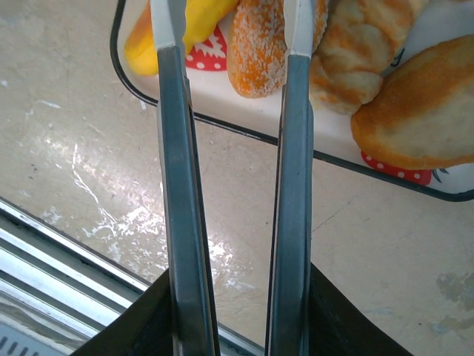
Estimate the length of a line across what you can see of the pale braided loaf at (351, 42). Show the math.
Real span ≈ 5.4 cm
Endpoints: (326, 28), (390, 64)
Span in the image = √((390 - 326)² + (64 - 28)²) = 73 px
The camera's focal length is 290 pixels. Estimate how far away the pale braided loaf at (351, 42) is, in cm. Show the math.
Distance = focal length × real span / span in the image = 290 × 5.4 / 73 = 21.5 cm
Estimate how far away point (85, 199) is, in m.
0.264
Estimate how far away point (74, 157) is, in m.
0.255
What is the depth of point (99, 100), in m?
0.246
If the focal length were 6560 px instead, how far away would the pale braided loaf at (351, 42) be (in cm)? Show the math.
Distance = focal length × real span / span in the image = 6560 × 5.4 / 73 = 485.3 cm
